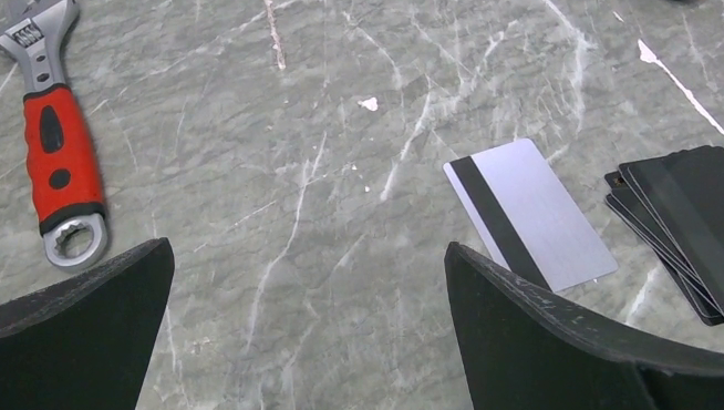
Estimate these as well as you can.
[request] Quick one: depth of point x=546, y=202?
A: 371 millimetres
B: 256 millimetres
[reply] B
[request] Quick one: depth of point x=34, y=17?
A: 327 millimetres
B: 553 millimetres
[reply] A
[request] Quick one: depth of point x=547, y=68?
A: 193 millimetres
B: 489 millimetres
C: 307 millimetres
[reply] C
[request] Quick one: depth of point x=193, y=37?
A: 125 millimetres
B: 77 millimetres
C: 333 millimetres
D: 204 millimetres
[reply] C
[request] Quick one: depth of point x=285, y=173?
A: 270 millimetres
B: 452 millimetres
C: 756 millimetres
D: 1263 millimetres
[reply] A
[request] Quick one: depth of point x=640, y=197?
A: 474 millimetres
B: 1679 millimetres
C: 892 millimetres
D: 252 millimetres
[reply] D
